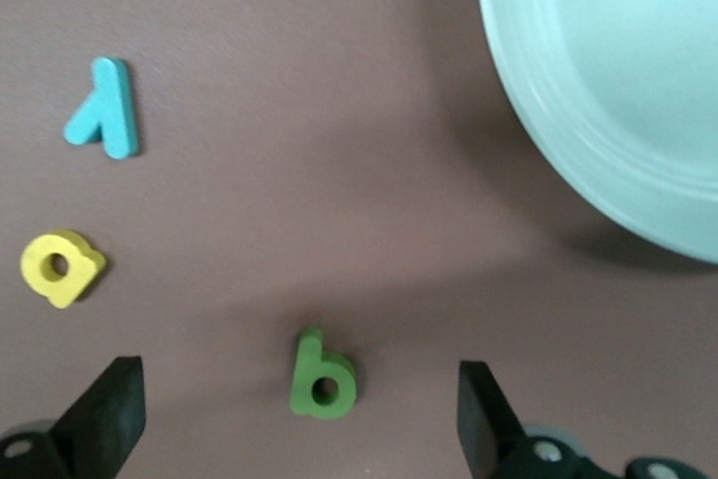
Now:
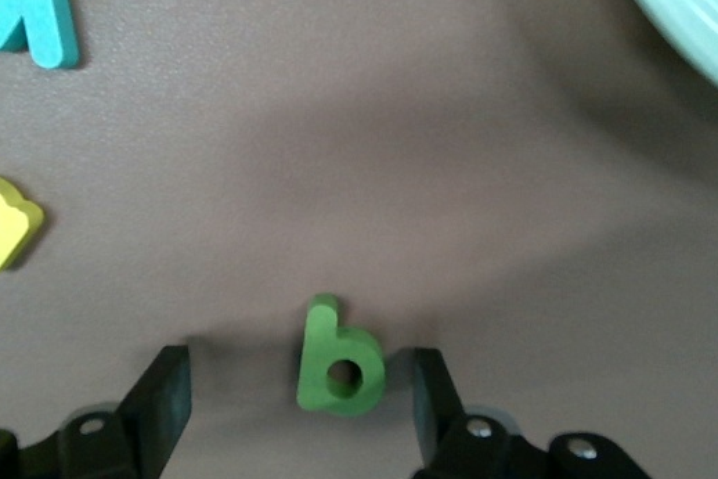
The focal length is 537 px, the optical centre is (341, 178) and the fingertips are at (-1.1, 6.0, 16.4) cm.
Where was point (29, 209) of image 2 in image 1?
[96, 257]
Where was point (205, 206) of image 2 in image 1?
[224, 257]
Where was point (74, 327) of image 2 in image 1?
[122, 345]
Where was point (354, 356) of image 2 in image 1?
[333, 374]
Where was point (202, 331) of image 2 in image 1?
[217, 348]
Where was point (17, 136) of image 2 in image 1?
[91, 204]
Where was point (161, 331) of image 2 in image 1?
[188, 350]
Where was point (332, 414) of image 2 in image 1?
[315, 417]
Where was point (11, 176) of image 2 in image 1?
[84, 233]
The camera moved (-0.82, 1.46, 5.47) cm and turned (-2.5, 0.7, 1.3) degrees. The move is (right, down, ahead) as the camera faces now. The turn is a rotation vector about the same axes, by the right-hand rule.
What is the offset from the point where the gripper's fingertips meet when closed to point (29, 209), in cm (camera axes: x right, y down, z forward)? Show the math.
Same point in image 1: (96, 257)
Lens distortion: small
With the camera's turn undone = (96, 257) rotated by (2.5, -0.7, -1.3) degrees = (91, 239)
Disparity in x = 91 - 29 = 62 px
Pixels from centre = 91 - 341 = -250 px
Depth = (focal length * move right - pixels from centre * move ahead) / disparity = (537 * (-0.82) - (-250) * 5.47) / 62 = (-440.34 - (-1367.5)) / 62 = 927.16 / 62 = 15.0 cm
Right of the camera = (x - centre x) * depth / focal length = (29 - 341) * 15.0 / 537 = -8.7 cm
Down from the camera = (y - centre y) * depth / focal length = (209 - 178) * 15.0 / 537 = 0.9 cm
From the fingertips = (right, down, depth) - fingertips = (-8.7, 0.9, 15.0) - (-1.1, 6.0, 16.4) = (-7.6, -5.1, -1.4) cm
Would closing now pinch that exact spot? no
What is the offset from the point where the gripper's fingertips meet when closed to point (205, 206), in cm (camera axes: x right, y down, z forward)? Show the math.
Same point in image 1: (224, 257)
Lens distortion: small
With the camera's turn undone = (224, 257) rotated by (2.5, -0.7, -1.3) degrees = (219, 236)
Disparity in y = 236 - 206 = 30 px
Pixels from centre = 236 - 178 = 58 px
Depth = (focal length * move down - pixels from centre * move ahead) / disparity = (537 * 1.46 - 58 * 5.47) / 30 = (784.02 - 317.26) / 30 = 466.76 / 30 = 15.6 cm
Right of the camera = (x - centre x) * depth / focal length = (205 - 341) * 15.6 / 537 = -4.0 cm
Down from the camera = (y - centre y) * depth / focal length = (206 - 178) * 15.6 / 537 = 0.8 cm
From the fingertips = (right, down, depth) - fingertips = (-4.0, 0.8, 15.6) - (-1.1, 6.0, 16.4) = (-2.9, -5.2, -0.8) cm
Would closing now pinch that exact spot? no
